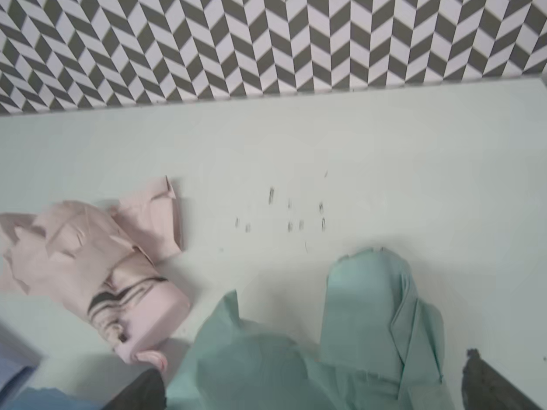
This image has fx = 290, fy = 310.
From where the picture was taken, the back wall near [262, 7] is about 354 millimetres away.
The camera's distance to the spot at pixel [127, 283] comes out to 216 millimetres.
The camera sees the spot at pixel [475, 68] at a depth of 366 millimetres.
